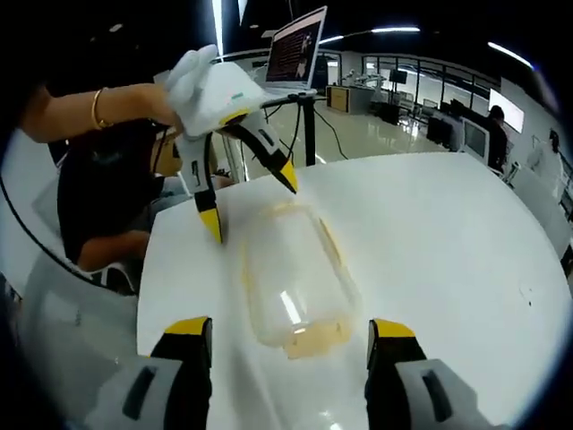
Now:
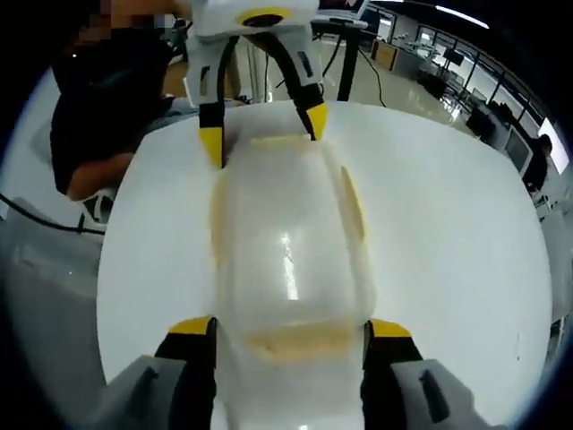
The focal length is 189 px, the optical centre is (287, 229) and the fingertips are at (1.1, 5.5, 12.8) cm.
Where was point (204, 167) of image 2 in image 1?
[209, 242]
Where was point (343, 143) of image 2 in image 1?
[317, 200]
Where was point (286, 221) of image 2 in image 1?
[286, 268]
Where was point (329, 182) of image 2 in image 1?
[313, 230]
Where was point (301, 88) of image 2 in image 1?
[270, 156]
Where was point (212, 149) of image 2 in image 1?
[212, 227]
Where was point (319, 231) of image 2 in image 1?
[311, 268]
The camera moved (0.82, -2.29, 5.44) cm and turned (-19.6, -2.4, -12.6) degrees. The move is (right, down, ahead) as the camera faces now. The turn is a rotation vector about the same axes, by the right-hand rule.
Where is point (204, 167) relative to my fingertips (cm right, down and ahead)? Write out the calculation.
Match in image 1: (209, 242)
Lens distortion: too large to triangulate
Depth by eye ≈ 18.0 cm
Right of the camera ≈ -8.9 cm
Down from the camera ≈ -6.7 cm
From the fingertips = (right, down, depth) − fingertips = (-8.9, -6.7, 18.0) − (1.1, 5.5, 12.8) = (-10.0, -12.2, 5.2) cm
If I closed now, would that point be between the fingertips? no
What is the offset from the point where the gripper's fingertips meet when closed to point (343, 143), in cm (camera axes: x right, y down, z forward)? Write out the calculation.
Match in image 1: (317, 200)
Lens distortion: small
Without the rotation = (317, 200) rotated by (19.6, 2.4, 12.6) degrees = (343, 137)
Disparity in y = 137 − 143 = -6 px, too small to triangulate
Depth by eye ≈ 19.7 cm
Right of the camera ≈ 6.5 cm
Down from the camera ≈ -10.0 cm
From the fingertips = (right, down, depth) − fingertips = (6.5, -10.0, 19.7) − (1.1, 5.5, 12.8) = (5.4, -15.5, 6.9) cm
If I closed now, would that point be between the fingertips? no
